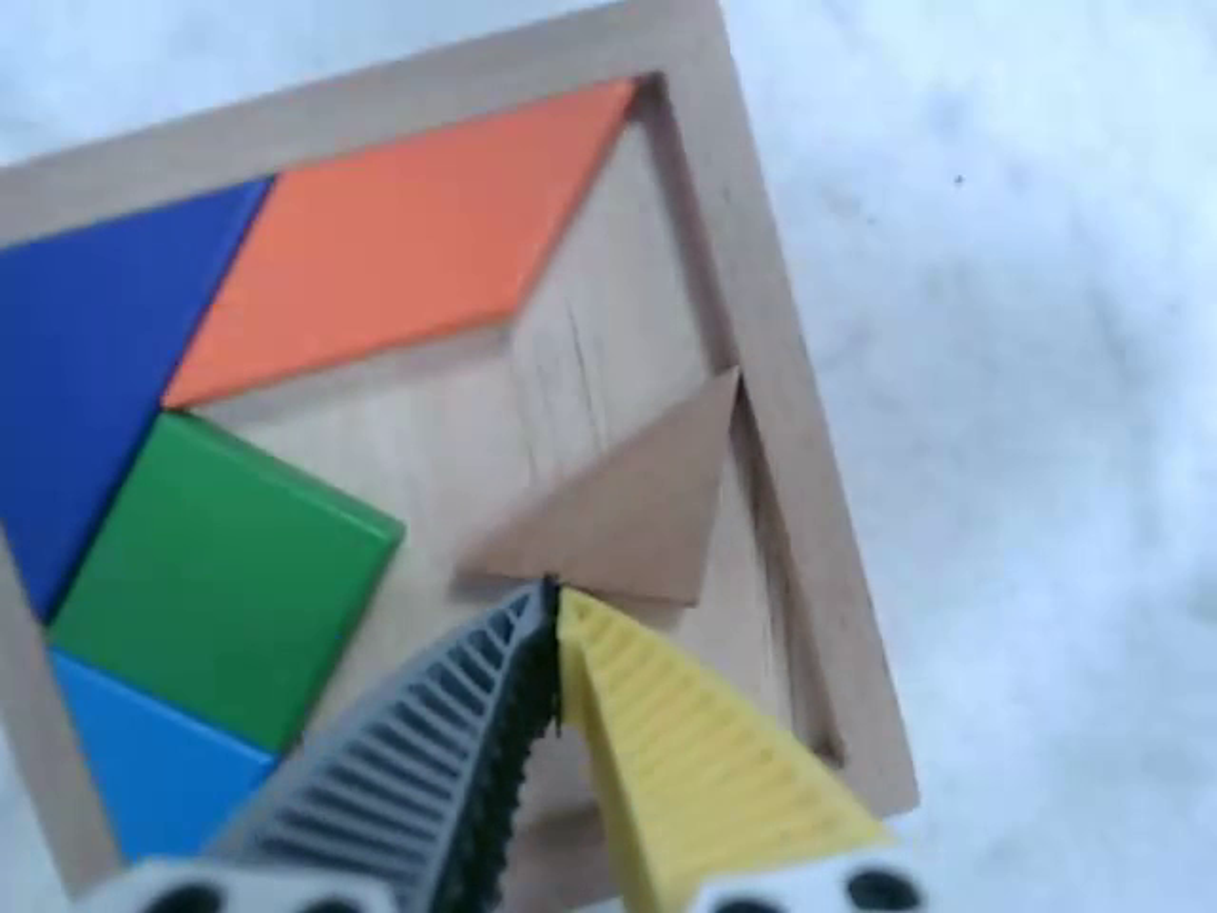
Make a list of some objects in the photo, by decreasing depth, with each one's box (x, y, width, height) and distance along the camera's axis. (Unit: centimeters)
1. brown triangle block: [462, 369, 278, 236], 12.9 cm
2. wooden puzzle tray: [0, 0, 917, 909], 12.7 cm
3. dark blue block: [51, 651, 223, 211], 12.4 cm
4. green square block: [51, 413, 352, 338], 12.1 cm
5. orange parallelogram block: [164, 80, 471, 327], 11.9 cm
6. dark blue block: [0, 181, 268, 439], 11.7 cm

